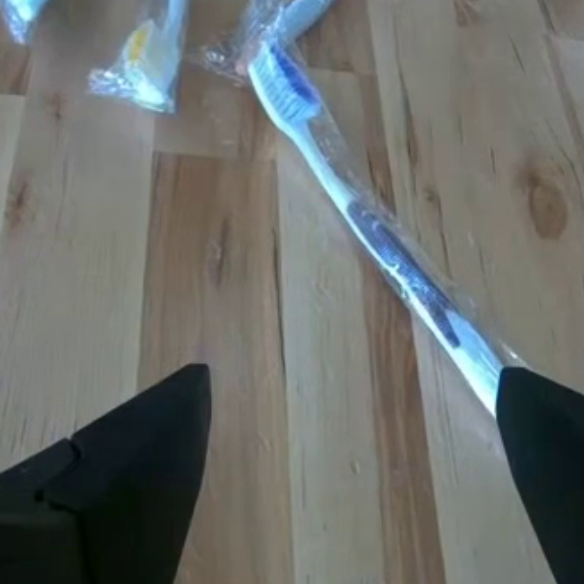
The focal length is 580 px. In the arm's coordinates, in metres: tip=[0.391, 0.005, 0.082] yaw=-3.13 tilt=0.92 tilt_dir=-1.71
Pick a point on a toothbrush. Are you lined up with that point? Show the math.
Toothbrush: pixel (289, 95)
Spot straight below the gripper: (301, 490)
Error right in the picture: about -0.012 m
Error up in the picture: about 0.124 m
Picture right, in the arm's axes = (cos(yaw), sin(yaw)) = (cos(-3.13), sin(-3.13)) = (-1.000, -0.012)
Picture up, in the arm's axes = (-sin(yaw), cos(yaw)) = (0.012, -1.000)
Move = error right * picture right + error up * picture up = -0.012 * (-1.000, -0.012) + 0.124 * (0.012, -1.000) = (0.013, -0.124) m
Target = tip + move = (0.391, 0.005) + (0.013, -0.124) = (0.404, -0.119) m
Distance to move = sqrt(0.013^2 + (-0.124)^2) = 0.125 m
Lined up (within 0.02 m)? 0.125 >= 0.02, so no
